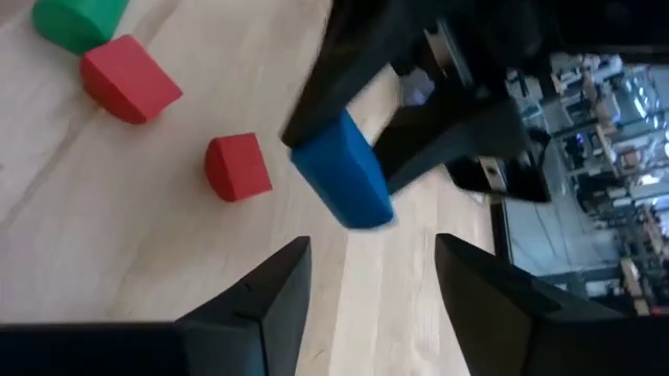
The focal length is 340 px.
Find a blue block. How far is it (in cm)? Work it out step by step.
Position in the image: (344, 186)
Endpoints: (317, 135), (386, 223)
Size in pixels = √((386 − 317)² + (223 − 135)²) = 112 px
Real size ≈ 3.4 cm
Depth = focal length × real size ÷ size in pixels = 340 × 3.4 ÷ 112 = 10.3 cm
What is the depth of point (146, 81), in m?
0.174
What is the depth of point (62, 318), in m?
0.138
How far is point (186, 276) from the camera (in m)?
0.179
